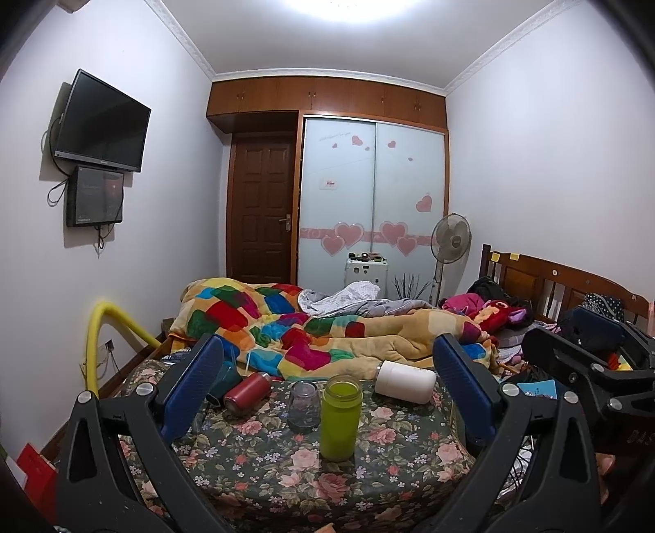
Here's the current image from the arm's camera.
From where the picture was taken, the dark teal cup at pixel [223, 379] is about 49 cm away.
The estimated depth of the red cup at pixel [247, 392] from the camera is 48 cm.
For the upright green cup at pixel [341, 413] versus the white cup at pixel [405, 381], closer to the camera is the upright green cup.
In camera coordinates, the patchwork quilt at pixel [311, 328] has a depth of 108 cm.
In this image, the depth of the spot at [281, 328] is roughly 107 cm.
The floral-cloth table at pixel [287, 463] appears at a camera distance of 35 cm.
